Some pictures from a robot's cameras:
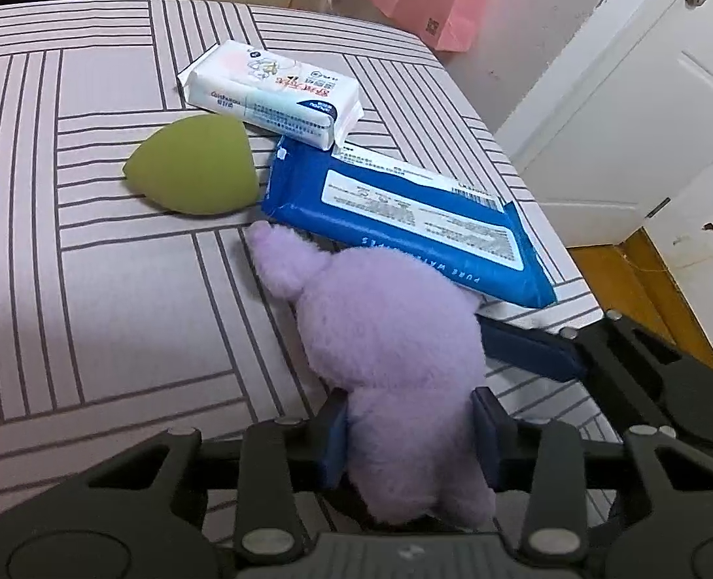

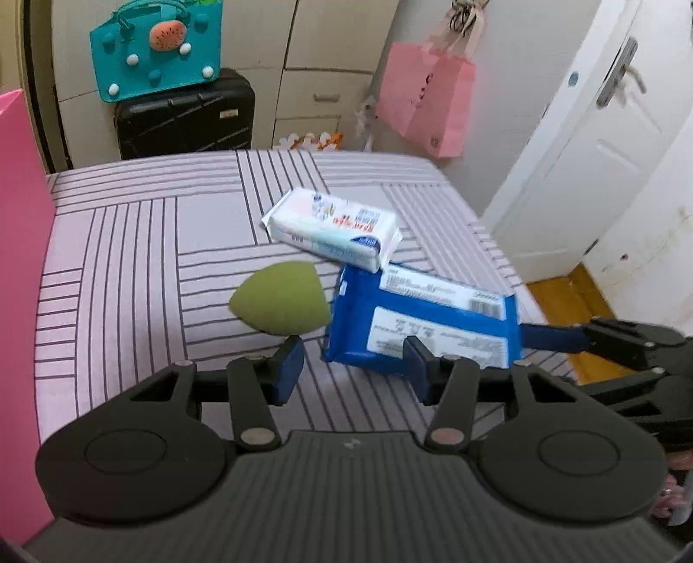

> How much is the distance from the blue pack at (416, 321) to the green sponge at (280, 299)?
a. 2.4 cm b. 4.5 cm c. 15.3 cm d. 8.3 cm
d. 8.3 cm
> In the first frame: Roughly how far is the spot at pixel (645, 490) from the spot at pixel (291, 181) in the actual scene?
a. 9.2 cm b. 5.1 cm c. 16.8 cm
c. 16.8 cm
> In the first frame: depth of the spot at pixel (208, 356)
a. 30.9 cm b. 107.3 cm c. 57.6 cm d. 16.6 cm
d. 16.6 cm
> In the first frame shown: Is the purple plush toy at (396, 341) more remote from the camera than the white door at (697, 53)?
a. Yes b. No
b. No
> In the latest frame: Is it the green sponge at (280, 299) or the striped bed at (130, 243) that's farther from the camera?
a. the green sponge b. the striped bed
b. the striped bed
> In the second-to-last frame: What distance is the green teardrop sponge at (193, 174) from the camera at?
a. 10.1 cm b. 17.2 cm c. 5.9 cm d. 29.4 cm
b. 17.2 cm
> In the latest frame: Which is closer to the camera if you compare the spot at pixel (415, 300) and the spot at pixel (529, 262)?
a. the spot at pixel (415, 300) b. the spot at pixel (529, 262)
a. the spot at pixel (415, 300)
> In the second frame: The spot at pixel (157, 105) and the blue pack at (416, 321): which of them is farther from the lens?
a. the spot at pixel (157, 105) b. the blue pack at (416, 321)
a. the spot at pixel (157, 105)
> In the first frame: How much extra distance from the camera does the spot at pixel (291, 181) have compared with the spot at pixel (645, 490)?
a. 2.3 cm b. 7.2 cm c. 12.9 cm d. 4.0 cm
c. 12.9 cm
